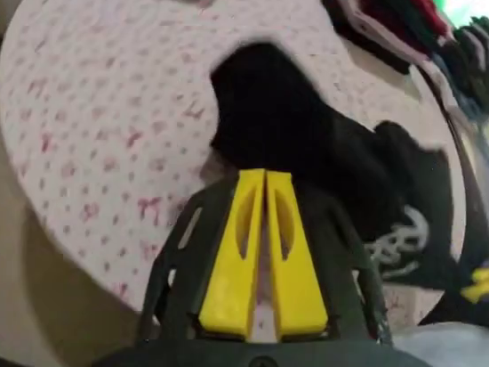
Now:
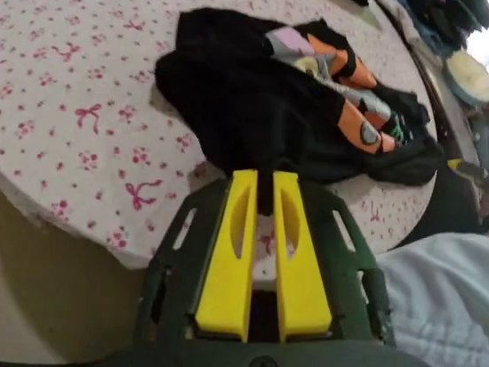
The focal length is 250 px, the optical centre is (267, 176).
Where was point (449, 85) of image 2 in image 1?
[483, 153]
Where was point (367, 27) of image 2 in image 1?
[408, 99]
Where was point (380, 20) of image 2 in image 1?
[420, 89]
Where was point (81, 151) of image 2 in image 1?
[141, 243]
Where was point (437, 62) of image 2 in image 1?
[473, 129]
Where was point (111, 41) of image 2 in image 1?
[170, 130]
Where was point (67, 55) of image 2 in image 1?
[127, 141]
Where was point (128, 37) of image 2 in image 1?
[186, 127]
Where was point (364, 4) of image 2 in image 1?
[405, 73]
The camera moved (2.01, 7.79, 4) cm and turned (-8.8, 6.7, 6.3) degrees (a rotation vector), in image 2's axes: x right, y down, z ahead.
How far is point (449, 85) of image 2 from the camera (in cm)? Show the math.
Match in image 1: (483, 153)
Lens distortion: too large to triangulate
Depth by eye: about 111.2 cm
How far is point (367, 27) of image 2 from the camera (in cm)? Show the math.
Match in image 1: (408, 99)
Lens distortion: too large to triangulate
Depth by eye: about 75.6 cm
